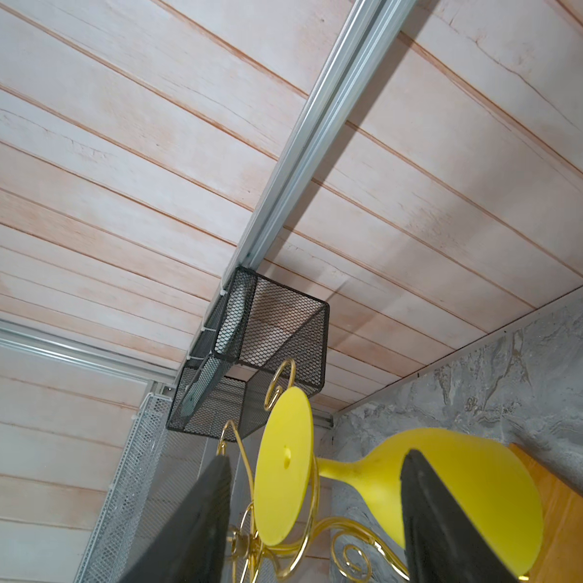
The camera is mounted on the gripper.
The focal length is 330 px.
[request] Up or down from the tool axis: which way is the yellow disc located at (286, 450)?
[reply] down
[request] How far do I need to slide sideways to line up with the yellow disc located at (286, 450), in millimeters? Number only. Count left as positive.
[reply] +16
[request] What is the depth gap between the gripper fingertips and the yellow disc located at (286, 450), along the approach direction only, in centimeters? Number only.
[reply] 6.9
